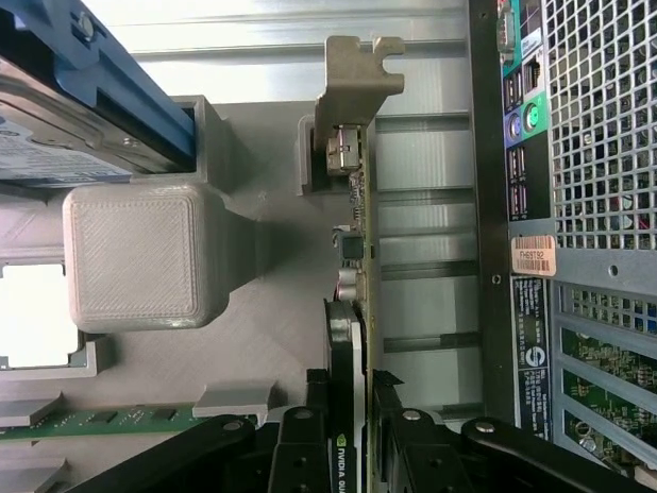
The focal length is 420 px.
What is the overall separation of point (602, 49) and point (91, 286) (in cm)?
16.7

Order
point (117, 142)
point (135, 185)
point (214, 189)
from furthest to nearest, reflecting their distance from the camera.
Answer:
point (214, 189) → point (117, 142) → point (135, 185)

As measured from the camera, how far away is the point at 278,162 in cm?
22.0

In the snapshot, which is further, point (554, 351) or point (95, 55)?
point (554, 351)

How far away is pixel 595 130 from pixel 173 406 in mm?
226

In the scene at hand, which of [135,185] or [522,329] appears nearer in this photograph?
[135,185]

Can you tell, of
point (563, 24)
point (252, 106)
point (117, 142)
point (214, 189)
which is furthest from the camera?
point (252, 106)

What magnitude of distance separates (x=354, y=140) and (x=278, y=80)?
10.9 centimetres

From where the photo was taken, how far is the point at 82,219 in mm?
78

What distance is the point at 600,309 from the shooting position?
6.92 inches

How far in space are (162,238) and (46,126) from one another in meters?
0.065

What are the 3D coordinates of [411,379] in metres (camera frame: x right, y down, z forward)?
(0.046, 0.074, 0.229)

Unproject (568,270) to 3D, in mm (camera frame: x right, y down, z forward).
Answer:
(95, 10, 164)

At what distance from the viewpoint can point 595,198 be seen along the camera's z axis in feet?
0.481

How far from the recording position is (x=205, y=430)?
9.6 centimetres

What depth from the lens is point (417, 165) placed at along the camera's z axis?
228mm

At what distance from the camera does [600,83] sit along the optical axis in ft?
0.471

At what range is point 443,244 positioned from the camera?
229 mm

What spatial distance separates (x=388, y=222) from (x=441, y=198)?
32 millimetres

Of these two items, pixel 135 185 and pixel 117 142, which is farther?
pixel 117 142

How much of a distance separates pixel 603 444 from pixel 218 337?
20.7 cm

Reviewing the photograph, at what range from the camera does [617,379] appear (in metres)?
0.161

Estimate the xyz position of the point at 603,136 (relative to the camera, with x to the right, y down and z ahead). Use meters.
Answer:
(0.096, -0.039, 0.145)
